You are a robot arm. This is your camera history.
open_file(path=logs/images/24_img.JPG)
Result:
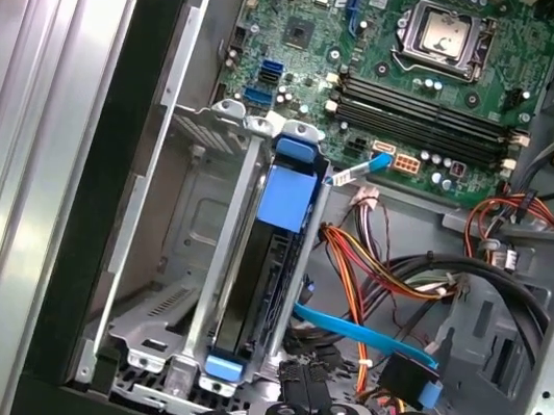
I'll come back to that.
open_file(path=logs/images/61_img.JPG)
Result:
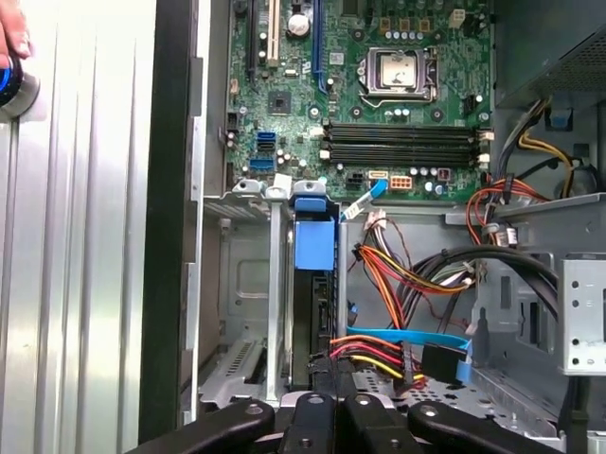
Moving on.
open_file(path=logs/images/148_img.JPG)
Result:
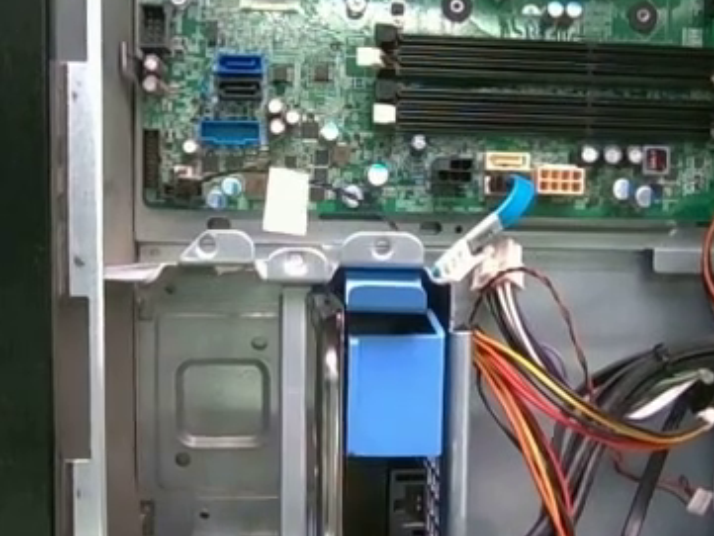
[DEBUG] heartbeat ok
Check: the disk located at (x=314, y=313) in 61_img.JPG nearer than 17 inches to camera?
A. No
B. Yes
B
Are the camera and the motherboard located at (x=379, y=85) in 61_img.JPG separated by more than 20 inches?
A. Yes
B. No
B
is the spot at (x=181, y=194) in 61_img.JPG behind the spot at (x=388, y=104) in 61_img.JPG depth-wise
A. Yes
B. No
B
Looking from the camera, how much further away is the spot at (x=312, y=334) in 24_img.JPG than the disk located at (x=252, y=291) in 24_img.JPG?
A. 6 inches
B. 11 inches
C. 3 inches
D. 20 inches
C
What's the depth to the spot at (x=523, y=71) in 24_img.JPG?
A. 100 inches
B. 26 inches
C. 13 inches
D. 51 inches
C
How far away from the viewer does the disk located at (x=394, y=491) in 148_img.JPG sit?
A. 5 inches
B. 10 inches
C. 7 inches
C
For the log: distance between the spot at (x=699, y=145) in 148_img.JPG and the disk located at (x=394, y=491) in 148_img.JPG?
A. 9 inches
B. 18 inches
A
